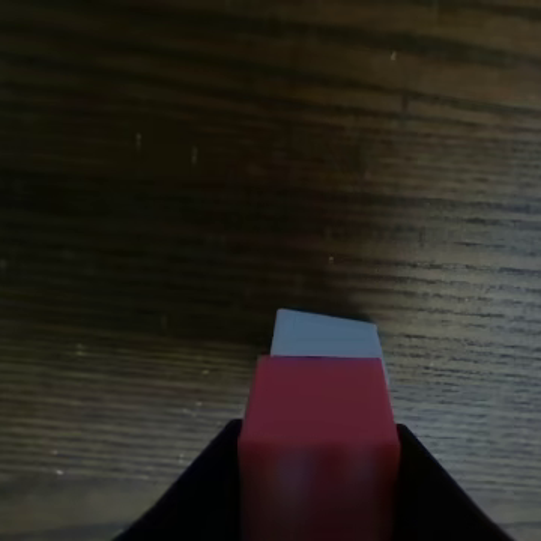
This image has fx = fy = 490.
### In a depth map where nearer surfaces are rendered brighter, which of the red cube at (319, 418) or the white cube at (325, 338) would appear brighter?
the red cube

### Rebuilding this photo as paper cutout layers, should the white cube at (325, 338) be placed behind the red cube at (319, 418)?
yes

